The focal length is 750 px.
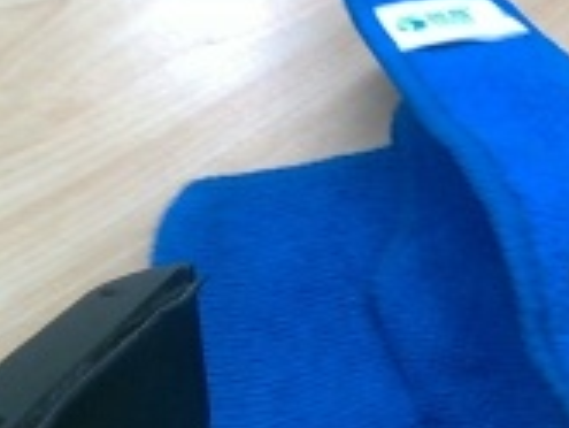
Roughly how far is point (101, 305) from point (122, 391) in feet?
0.040

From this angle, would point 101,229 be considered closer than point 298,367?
No

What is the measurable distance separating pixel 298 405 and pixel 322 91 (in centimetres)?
10.1

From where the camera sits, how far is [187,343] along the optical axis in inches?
3.66

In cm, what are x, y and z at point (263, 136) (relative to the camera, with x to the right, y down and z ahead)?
(-0.4, -2.1, 21.7)

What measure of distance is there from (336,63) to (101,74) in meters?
0.069

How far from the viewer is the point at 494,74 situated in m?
0.166

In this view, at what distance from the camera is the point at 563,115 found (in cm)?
15.6

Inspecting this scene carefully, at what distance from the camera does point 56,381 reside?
0.073 meters

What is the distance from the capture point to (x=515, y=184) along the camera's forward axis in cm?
13.7

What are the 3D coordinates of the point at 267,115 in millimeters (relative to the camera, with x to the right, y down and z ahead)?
(-4, -28, 222)

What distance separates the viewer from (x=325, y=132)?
8.46 inches

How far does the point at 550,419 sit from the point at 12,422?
108mm

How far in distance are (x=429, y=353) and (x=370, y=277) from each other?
0.025 meters

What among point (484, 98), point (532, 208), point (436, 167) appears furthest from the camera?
point (436, 167)

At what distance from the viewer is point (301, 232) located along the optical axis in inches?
7.43

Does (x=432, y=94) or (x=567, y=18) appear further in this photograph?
(x=567, y=18)

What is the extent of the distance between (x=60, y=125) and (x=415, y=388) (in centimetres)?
12.7

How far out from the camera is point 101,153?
21.8cm

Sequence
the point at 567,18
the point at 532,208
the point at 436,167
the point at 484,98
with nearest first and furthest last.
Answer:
the point at 532,208
the point at 484,98
the point at 436,167
the point at 567,18

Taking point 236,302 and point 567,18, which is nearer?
point 236,302

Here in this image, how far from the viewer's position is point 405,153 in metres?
0.197

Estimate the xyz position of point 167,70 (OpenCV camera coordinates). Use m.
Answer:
(-0.033, -0.042, 0.238)
